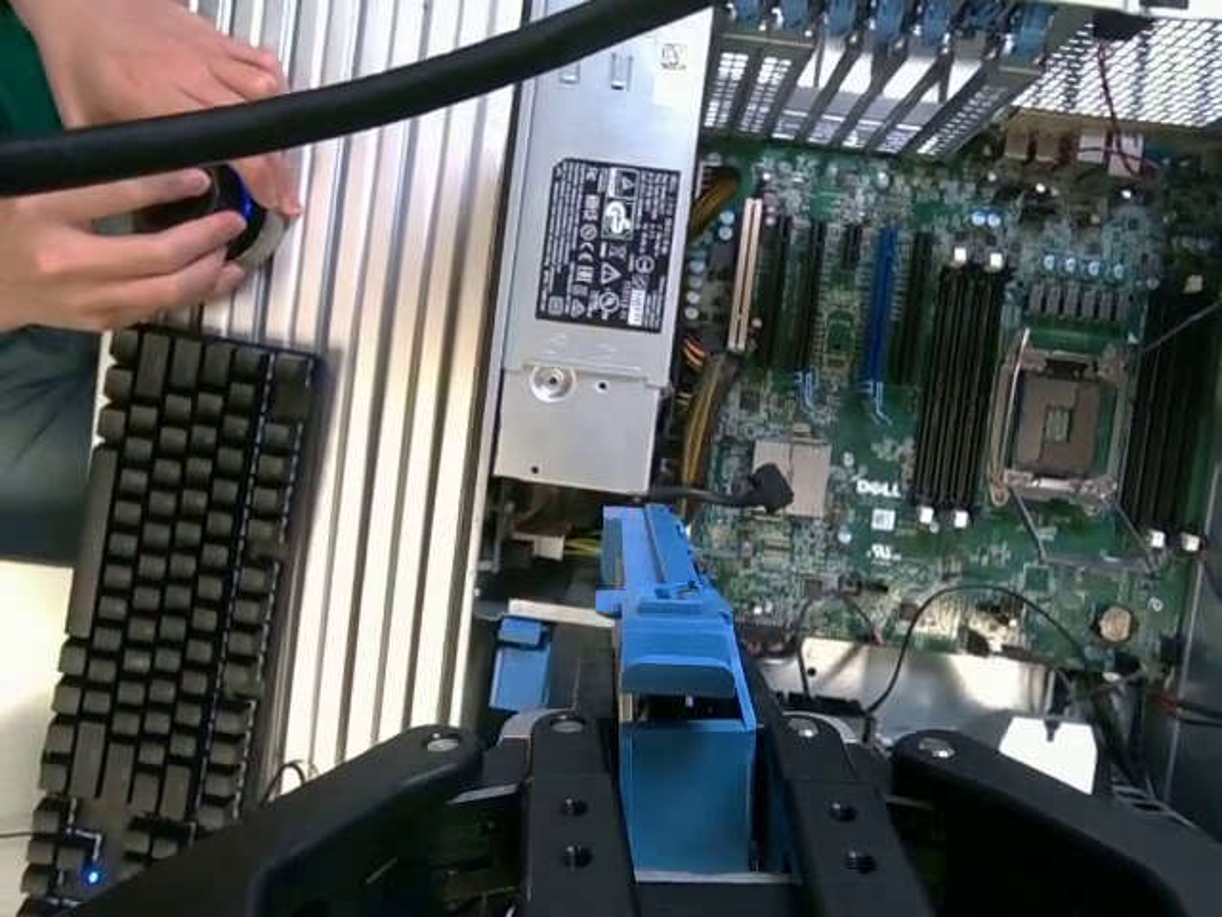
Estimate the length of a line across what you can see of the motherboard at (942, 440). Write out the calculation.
True size ≈ 29.0 cm
Edges: (930, 647), (960, 163)
Size in the image = √((960 - 930)² + (647 - 163)²) = 485 px
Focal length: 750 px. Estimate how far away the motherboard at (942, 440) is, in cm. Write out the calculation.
Depth = focal length · true size / size in the image = 750 · 29.0 / 485 = 44.8 cm
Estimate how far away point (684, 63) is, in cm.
29.4
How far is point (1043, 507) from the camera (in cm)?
44.8
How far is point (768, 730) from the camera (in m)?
0.11
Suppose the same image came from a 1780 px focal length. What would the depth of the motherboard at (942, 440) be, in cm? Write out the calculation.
Depth = focal length · true size / size in the image = 1780 · 29.0 / 485 = 106.4 cm
